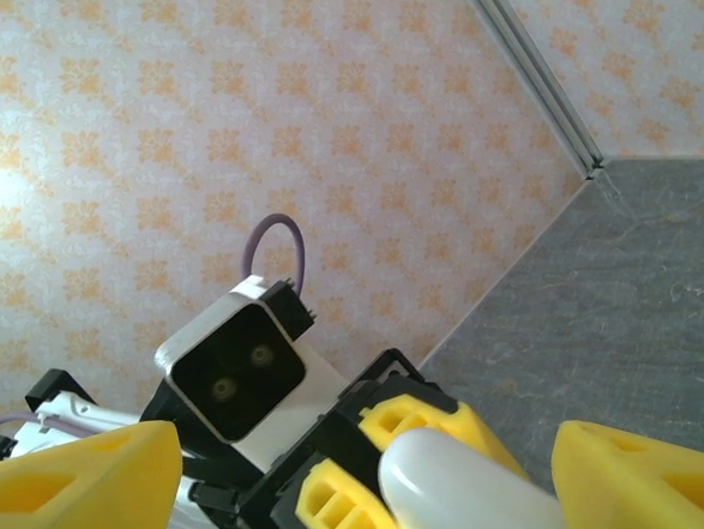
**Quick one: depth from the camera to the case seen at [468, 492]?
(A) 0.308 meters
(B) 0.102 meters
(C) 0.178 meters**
B

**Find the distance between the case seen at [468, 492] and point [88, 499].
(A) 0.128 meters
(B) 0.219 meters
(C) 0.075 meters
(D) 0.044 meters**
C

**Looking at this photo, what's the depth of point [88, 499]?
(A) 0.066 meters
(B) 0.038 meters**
A

